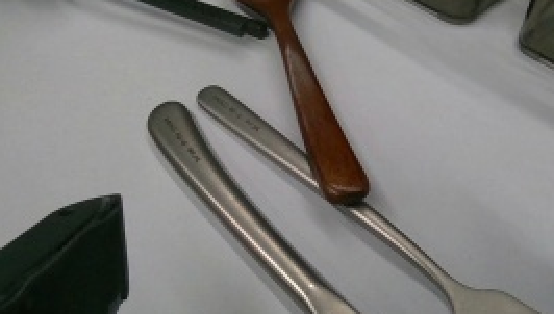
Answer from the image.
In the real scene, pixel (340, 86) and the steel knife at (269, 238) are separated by 76 millimeters, point to point.
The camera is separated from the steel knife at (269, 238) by 149 millimeters.
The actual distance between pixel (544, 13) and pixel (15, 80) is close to 238 millimeters.
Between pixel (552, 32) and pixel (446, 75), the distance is 44 millimeters.
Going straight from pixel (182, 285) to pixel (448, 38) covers 154 millimeters.
